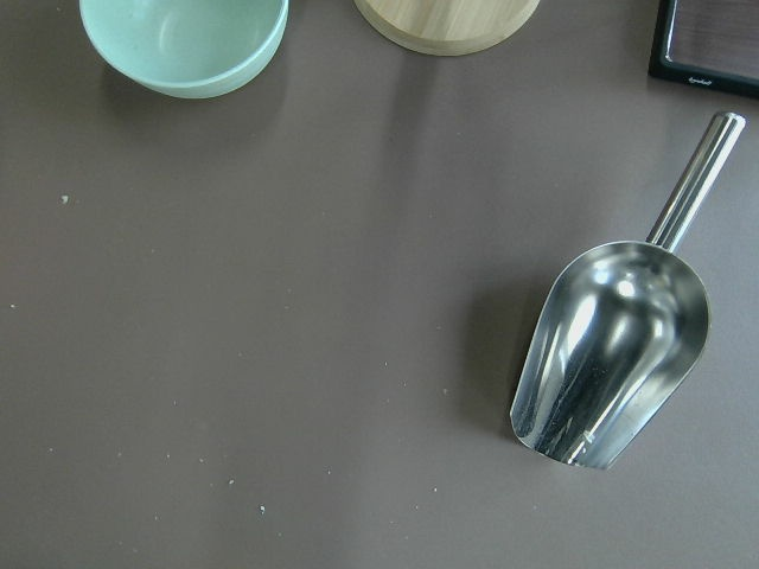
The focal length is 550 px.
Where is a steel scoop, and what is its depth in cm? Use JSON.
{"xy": [623, 323], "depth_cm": 35.3}
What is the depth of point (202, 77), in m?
0.386
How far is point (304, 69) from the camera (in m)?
0.401
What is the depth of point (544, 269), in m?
0.378
